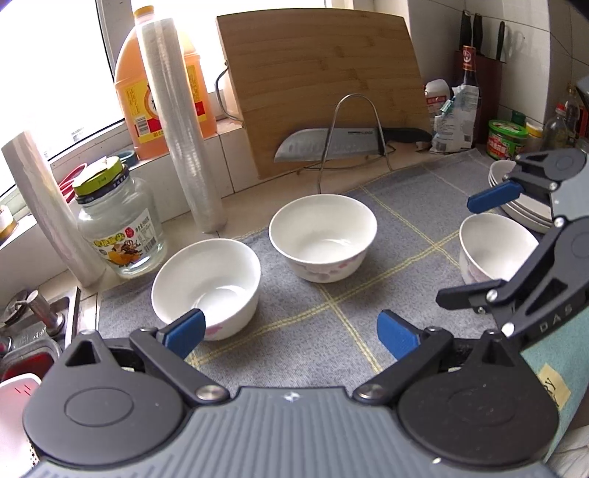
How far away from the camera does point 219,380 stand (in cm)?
21.8

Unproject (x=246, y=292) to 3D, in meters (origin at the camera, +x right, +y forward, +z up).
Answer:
(-0.046, 0.281, -0.047)

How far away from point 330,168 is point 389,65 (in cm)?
22.7

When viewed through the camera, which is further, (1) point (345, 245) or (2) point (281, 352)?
(1) point (345, 245)

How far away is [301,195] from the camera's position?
1.388 ft

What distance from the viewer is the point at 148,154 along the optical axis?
0.366m

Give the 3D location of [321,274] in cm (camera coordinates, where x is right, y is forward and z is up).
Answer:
(2.9, 25.9, -2.7)

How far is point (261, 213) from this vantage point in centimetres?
40.2

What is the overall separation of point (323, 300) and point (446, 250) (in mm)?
169

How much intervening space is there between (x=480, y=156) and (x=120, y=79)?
0.679 metres

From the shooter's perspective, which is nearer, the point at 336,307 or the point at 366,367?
the point at 366,367

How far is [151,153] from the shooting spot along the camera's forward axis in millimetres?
364

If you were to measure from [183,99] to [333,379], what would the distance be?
332mm

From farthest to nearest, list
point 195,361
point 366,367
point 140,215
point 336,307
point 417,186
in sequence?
1. point 417,186
2. point 140,215
3. point 336,307
4. point 195,361
5. point 366,367

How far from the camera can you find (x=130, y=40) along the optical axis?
0.834 ft

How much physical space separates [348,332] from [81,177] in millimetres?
346

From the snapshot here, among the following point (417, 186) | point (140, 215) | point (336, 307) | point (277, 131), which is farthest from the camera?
point (417, 186)

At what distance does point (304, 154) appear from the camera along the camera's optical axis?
0.370 metres

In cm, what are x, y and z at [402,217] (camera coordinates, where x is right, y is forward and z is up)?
(15.3, 35.4, 4.0)

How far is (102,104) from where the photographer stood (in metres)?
0.372

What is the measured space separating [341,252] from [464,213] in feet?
0.680

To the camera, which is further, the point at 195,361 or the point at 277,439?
the point at 195,361

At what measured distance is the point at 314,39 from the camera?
32.1 cm
